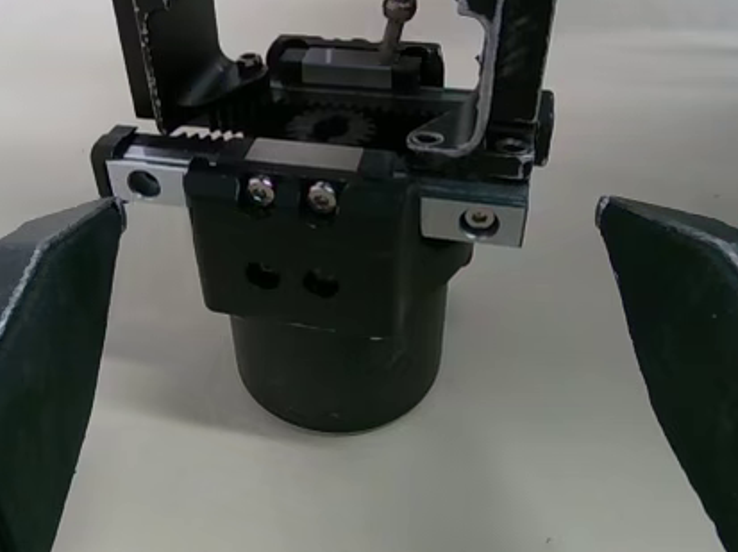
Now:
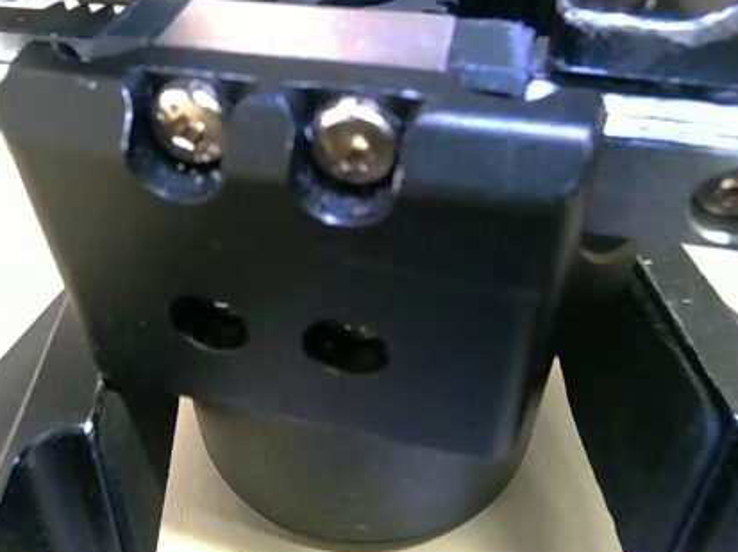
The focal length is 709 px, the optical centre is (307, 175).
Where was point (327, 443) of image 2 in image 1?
[313, 357]
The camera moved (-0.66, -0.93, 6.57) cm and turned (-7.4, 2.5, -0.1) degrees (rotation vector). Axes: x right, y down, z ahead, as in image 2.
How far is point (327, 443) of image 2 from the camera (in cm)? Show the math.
In image 1: (313, 357)
Lens distortion: small
Corrected for the turn = (313, 357) rotated by (7.4, -2.5, 0.1) degrees = (282, 262)
Disparity in y = 262 - 443 = -181 px
Pixels from centre = 262 - 175 = 87 px
Depth = (focal length * move down - pixels from centre * move ahead) / disparity = (709 * (-0.93) - 87 * 6.57) / (-181) = (-659.37 - 571.59) / (-181) = -1230.96 / (-181) = 6.8 cm
